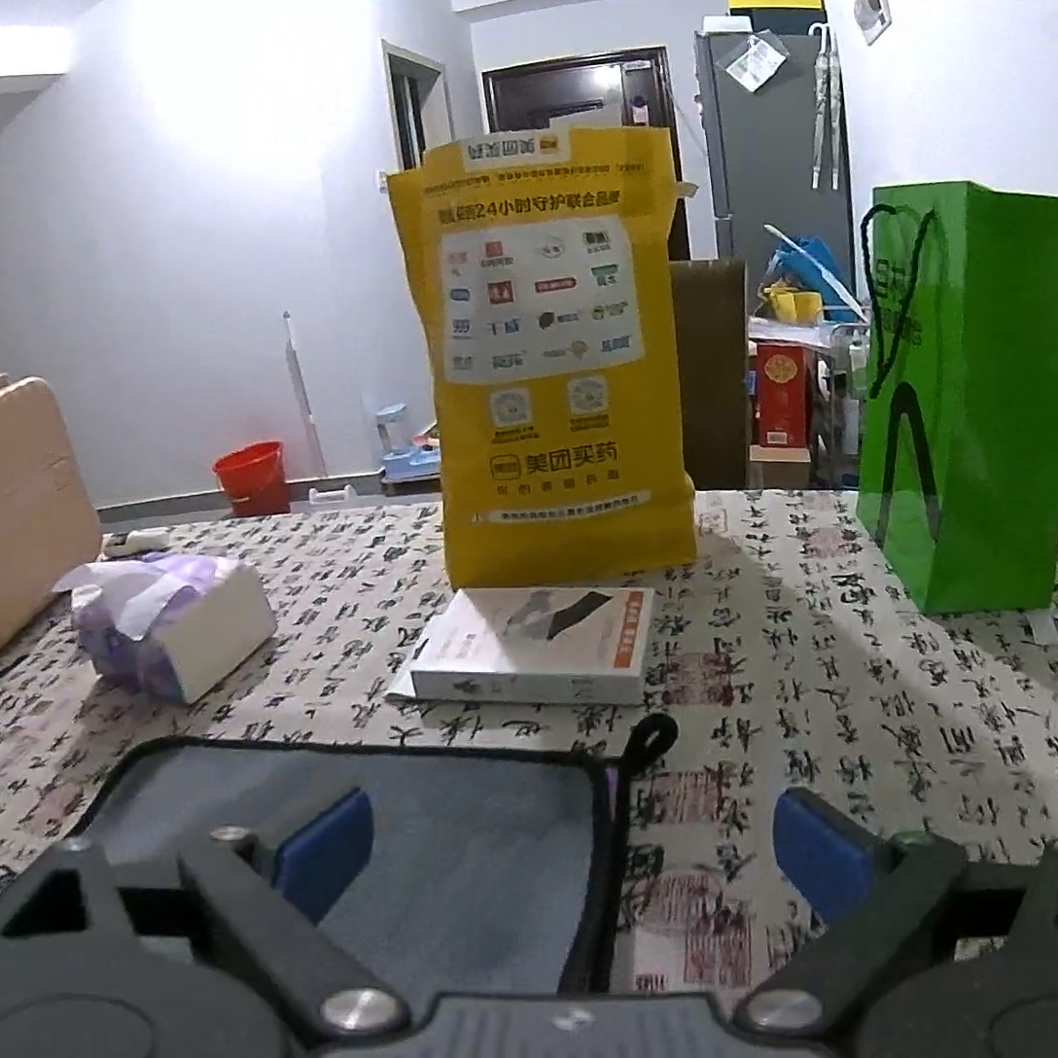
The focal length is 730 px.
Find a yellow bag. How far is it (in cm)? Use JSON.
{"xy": [533, 238], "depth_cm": 35.9}
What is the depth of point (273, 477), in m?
2.71
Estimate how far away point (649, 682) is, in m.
0.40
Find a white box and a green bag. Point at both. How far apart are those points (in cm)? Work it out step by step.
White box: pixel (501, 643), depth ≈ 41.4 cm
Green bag: pixel (970, 409), depth ≈ 35.4 cm
Gap across the image ≈ 29.8 cm
Depth gap = 41.4 - 35.4 = 6.0 cm
Distance = √(gap across the image² + depth gap²) = √(29.8² + 6.0²) = 30.4 cm
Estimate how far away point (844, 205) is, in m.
2.35
